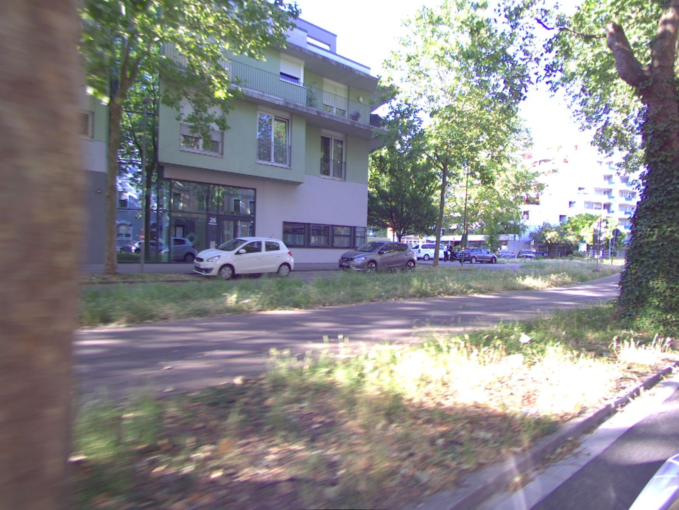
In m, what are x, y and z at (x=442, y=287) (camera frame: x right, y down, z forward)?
(2.69, 0.80, 10.93)

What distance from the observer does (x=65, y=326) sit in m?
5.50

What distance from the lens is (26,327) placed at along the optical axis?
5.30 m

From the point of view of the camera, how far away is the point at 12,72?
151cm

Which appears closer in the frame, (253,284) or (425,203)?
(253,284)

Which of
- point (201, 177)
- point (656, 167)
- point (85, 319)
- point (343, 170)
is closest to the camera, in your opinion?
point (85, 319)

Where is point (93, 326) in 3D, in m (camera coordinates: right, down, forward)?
(-3.23, 0.90, 5.56)

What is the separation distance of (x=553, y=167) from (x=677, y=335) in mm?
82545

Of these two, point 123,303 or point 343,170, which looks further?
point 343,170

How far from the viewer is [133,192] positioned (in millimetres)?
49269

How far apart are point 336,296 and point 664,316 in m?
5.76

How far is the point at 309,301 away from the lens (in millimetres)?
8125

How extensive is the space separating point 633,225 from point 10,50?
30.2ft

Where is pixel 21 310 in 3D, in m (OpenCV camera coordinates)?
(-4.12, 0.68, 5.50)

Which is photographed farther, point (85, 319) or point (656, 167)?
point (656, 167)

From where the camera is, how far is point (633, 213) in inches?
309

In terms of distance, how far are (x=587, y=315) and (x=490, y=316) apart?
5.73 ft

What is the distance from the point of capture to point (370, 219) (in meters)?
32.5

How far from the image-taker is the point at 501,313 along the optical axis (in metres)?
7.94

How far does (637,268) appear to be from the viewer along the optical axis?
24.7ft

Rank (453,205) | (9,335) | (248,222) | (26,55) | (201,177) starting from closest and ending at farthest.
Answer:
1. (26,55)
2. (9,335)
3. (201,177)
4. (248,222)
5. (453,205)

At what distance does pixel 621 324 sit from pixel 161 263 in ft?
56.6

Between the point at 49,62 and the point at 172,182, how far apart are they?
22318 mm
